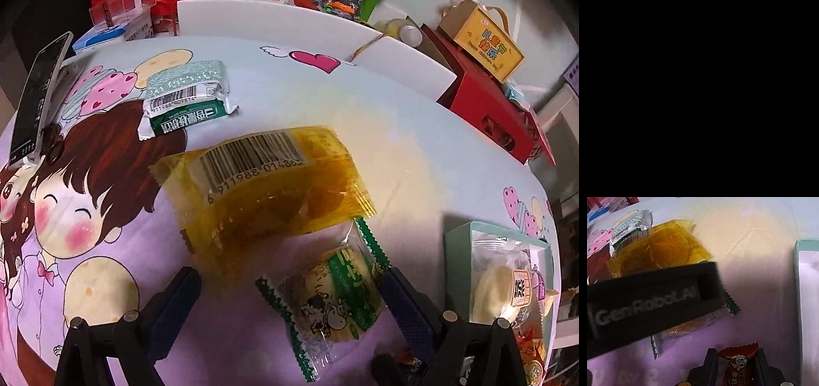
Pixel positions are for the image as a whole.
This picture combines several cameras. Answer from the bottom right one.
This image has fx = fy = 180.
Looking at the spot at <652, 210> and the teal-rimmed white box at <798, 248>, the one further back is the spot at <652, 210>.
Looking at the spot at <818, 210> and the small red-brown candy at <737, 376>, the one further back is the spot at <818, 210>.
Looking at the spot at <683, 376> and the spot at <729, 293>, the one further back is the spot at <729, 293>.
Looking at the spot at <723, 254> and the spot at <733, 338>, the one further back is the spot at <723, 254>.
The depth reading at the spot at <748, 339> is 12.2 centimeters.
